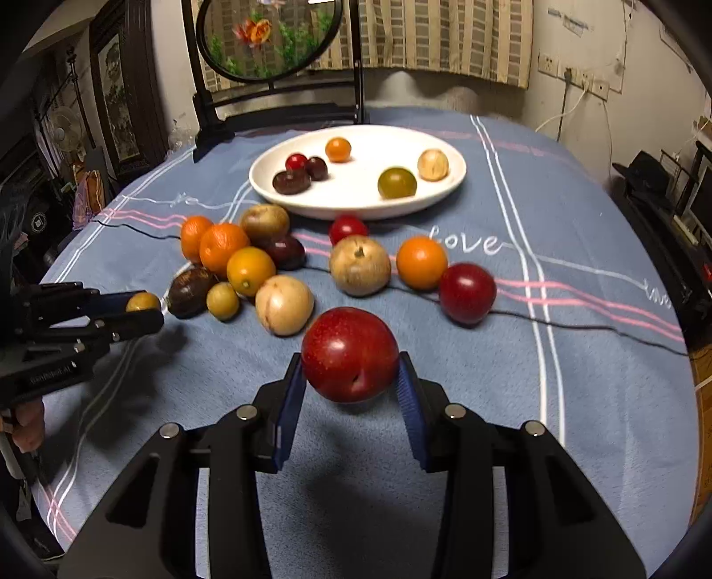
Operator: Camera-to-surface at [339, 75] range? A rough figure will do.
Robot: 0.84 meters
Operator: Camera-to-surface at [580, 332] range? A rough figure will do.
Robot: 0.15 meters
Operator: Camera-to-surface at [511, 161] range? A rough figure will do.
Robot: 0.32 meters
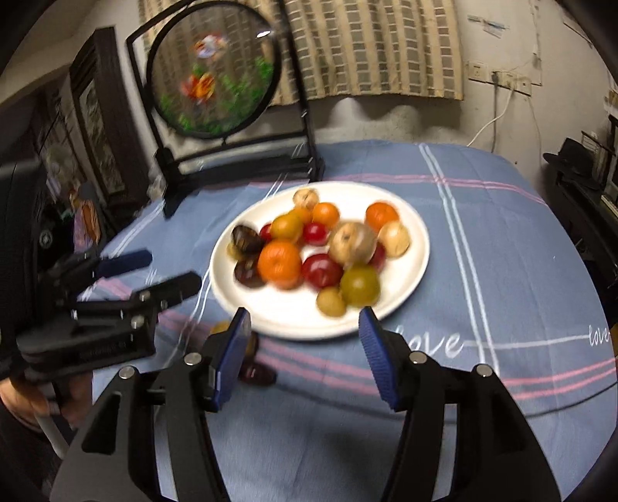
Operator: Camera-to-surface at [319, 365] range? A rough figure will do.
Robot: 0.19 meters
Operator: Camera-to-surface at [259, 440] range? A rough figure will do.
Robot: 0.15 meters
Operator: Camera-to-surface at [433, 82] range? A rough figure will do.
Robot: 0.60 meters
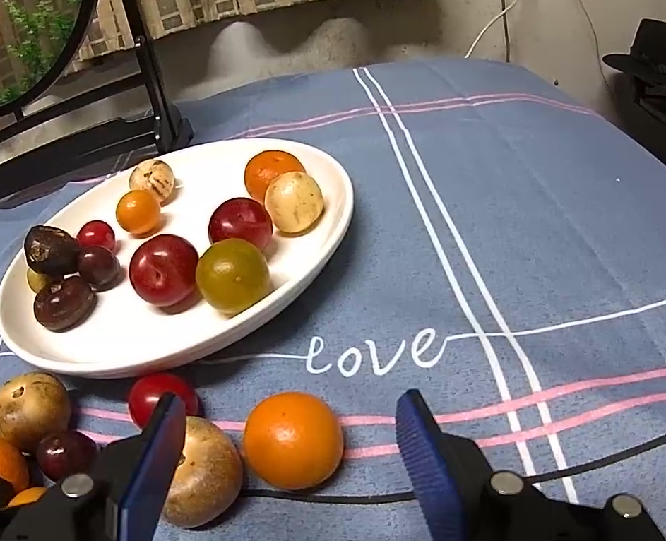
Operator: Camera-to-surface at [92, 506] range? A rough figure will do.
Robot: 0.06 meters
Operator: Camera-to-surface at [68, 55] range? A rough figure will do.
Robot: 0.35 meters
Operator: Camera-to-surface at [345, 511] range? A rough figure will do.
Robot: 0.14 meters
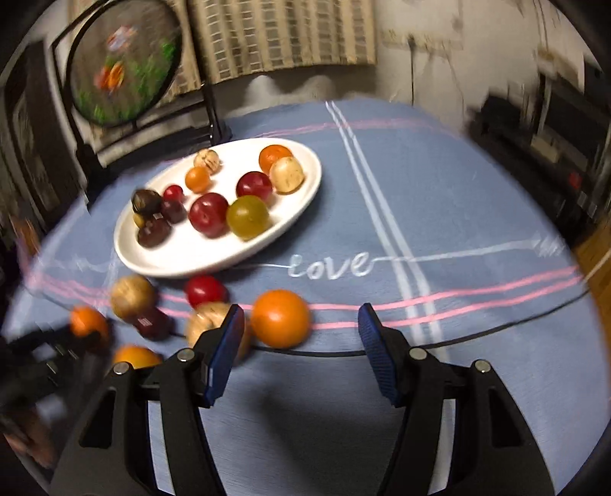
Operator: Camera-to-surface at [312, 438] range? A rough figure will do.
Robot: 0.10 meters
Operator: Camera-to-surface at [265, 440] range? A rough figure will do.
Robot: 0.10 meters
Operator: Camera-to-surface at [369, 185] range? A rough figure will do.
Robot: 0.24 meters
